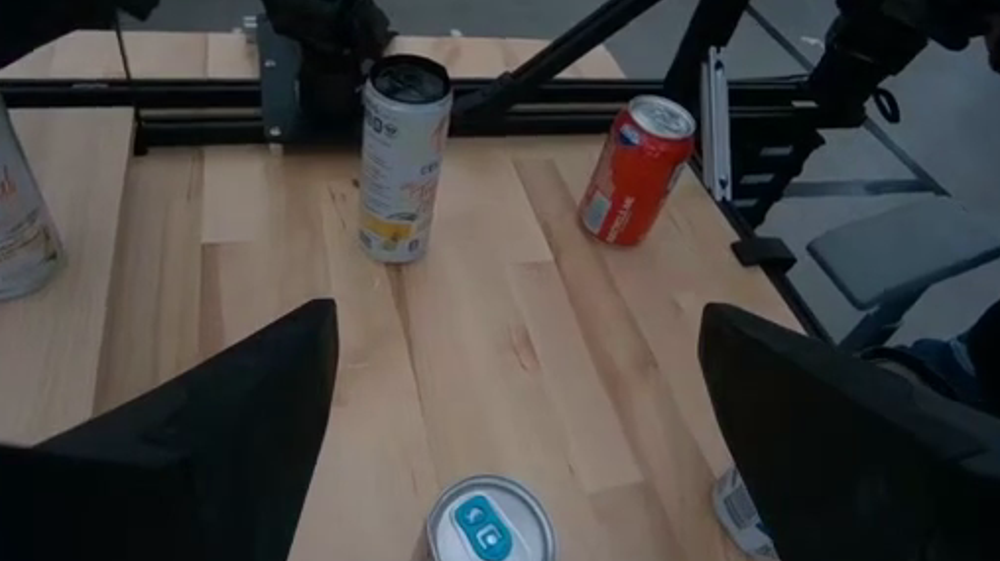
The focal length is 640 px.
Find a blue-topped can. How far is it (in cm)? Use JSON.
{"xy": [491, 532], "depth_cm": 24.7}
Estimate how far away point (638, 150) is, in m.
0.494
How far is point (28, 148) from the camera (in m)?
0.461
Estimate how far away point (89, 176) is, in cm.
45.4
